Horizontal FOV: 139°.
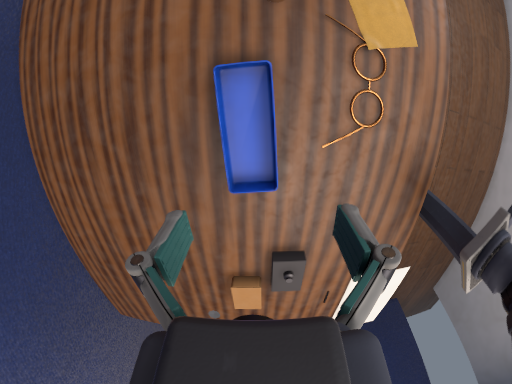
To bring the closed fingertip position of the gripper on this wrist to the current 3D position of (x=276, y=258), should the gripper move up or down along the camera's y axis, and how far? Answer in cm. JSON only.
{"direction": "down", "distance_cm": 15.5}

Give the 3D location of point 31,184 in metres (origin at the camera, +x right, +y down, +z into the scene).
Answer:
(-0.817, -0.027, 0.450)

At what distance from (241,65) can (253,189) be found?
0.245 metres

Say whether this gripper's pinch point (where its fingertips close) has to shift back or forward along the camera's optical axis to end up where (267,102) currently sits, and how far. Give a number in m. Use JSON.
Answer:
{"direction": "forward", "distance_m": 0.241}

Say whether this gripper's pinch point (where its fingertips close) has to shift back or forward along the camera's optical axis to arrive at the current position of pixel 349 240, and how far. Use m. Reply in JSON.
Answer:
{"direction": "back", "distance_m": 0.028}

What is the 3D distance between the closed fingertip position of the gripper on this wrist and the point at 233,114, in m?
0.309

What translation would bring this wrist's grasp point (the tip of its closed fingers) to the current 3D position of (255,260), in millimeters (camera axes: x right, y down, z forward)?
(-5, 175, 443)

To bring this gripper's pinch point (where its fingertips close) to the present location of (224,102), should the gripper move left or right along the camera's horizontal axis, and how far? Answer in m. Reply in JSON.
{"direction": "left", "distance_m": 0.064}

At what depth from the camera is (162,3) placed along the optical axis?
0.271 metres

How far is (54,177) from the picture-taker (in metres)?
0.460

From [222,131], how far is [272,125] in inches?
3.85

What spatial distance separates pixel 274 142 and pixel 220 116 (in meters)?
0.111

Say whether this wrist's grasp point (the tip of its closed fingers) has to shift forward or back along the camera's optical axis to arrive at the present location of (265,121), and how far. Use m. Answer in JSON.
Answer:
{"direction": "forward", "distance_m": 0.259}

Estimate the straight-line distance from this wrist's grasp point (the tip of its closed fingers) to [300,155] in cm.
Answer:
32.2

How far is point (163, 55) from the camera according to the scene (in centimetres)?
32.9

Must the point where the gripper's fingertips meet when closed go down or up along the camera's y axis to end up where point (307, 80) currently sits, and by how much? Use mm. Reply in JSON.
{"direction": "up", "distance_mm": 232}

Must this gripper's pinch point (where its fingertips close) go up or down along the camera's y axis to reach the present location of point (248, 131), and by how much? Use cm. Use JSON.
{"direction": "up", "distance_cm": 13.9}

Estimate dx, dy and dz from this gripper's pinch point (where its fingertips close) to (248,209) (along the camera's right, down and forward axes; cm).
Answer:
(-2.1, 2.1, 36.0)

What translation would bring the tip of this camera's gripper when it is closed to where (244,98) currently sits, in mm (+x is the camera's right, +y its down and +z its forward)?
(-26, -197, 238)

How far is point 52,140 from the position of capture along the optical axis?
0.401 m
